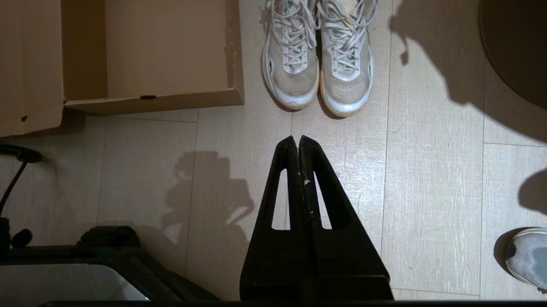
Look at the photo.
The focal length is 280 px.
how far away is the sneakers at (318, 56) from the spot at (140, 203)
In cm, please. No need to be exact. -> 49
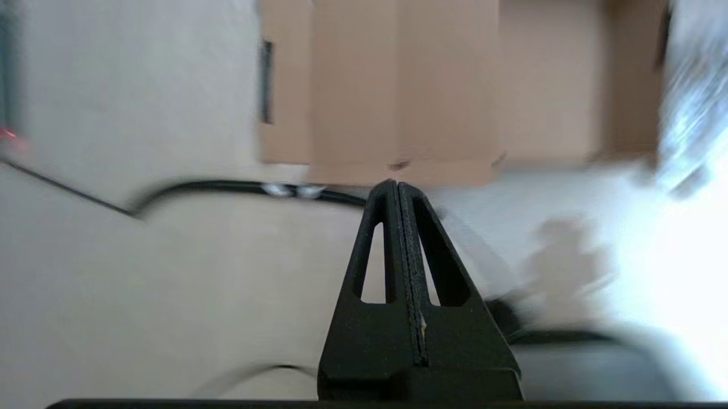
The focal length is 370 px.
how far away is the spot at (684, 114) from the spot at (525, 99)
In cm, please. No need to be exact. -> 30
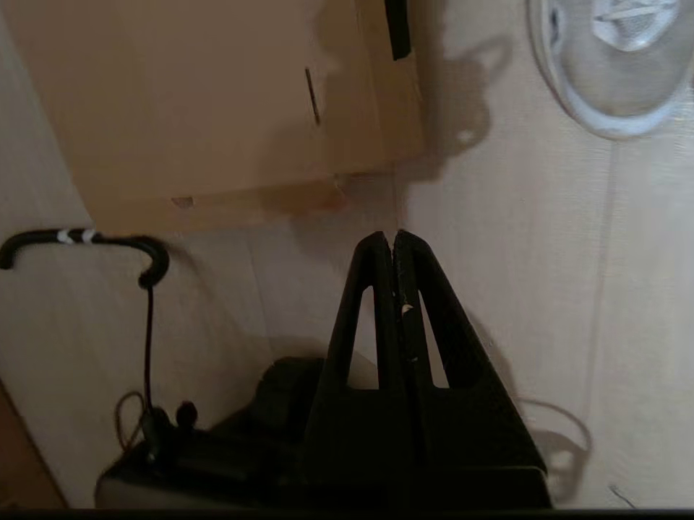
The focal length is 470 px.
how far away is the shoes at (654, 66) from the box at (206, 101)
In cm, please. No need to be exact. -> 34
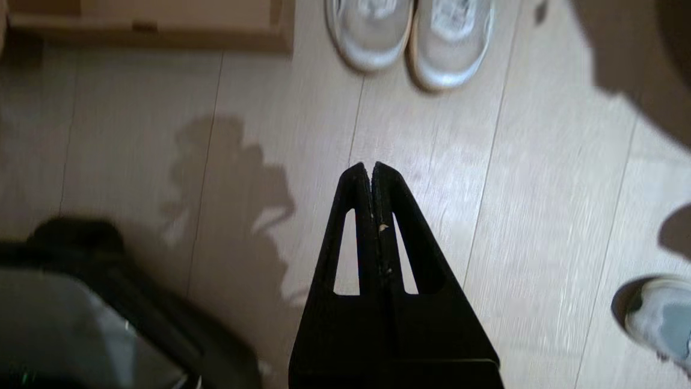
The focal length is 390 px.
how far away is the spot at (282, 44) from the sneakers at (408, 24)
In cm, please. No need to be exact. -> 17
